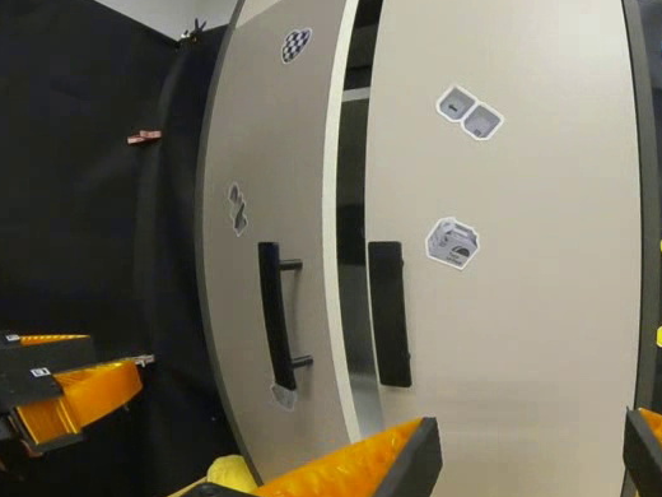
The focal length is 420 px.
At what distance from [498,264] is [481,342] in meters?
0.080

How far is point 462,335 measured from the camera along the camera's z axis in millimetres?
336

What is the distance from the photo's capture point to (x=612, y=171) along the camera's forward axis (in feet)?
0.893

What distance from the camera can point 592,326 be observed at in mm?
287

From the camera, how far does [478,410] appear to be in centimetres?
33.6

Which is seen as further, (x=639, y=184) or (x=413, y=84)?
(x=413, y=84)

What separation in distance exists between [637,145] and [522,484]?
400mm

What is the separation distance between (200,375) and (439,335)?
99.5cm

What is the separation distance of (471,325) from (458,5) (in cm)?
35.1

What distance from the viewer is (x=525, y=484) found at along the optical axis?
32.4 cm

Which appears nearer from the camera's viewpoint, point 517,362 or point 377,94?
point 517,362

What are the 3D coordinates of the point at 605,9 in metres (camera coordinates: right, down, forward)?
(0.230, -0.271, 0.264)

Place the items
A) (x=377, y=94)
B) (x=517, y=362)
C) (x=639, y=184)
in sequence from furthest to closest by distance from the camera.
1. (x=377, y=94)
2. (x=517, y=362)
3. (x=639, y=184)

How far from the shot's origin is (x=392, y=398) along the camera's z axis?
1.215ft

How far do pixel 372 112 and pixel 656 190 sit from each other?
10.66 inches

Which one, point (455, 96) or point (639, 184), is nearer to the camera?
point (639, 184)

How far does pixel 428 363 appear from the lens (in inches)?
13.83

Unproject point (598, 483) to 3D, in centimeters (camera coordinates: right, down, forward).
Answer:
(23.7, 28.7, 29.0)

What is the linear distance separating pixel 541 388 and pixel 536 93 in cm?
30.3

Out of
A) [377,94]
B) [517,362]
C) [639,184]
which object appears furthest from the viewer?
[377,94]

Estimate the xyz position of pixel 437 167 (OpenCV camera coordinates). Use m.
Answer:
(0.089, -0.079, 0.337)

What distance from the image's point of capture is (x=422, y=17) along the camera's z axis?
34.4cm

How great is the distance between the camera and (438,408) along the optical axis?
13.86 inches
